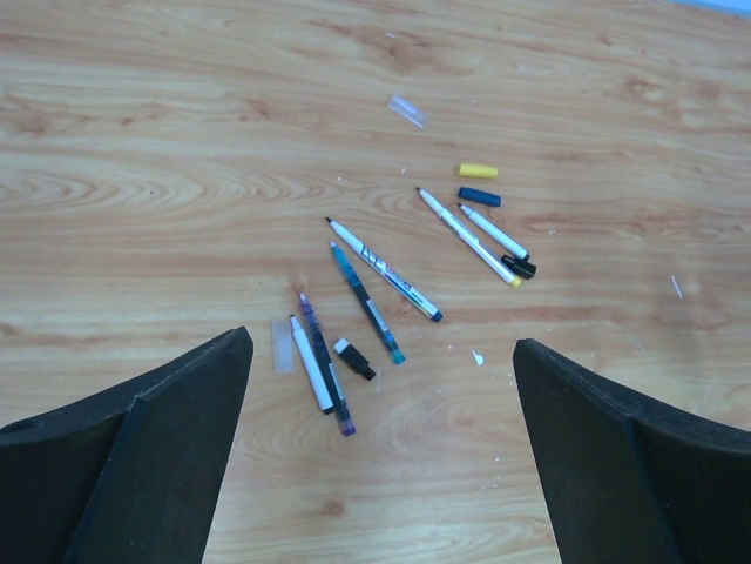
With image x growing to the right, if the target is the shorter white pen at (303, 346) and the gripper is at the black cap at (520, 267), is the error (target x minus gripper x) positive or negative?
a. positive b. negative
Answer:
b.
Nudge the black cap at (520, 267) a little rightward in the picture: are the shorter white pen at (303, 346) and the black cap at (520, 267) then closer together or further apart?
a. further apart b. closer together
Answer:
a.
In the picture, if the dark blue pen cap at (473, 194) slid a little to the left, would the sideways gap between the dark blue pen cap at (473, 194) and the teal pen at (345, 267) widen?
a. yes b. no
Answer:
b.
Would a sideways shift to the camera's right take the gripper away from or toward the dark blue pen cap at (473, 194)?
a. toward b. away from
Answer:
a.
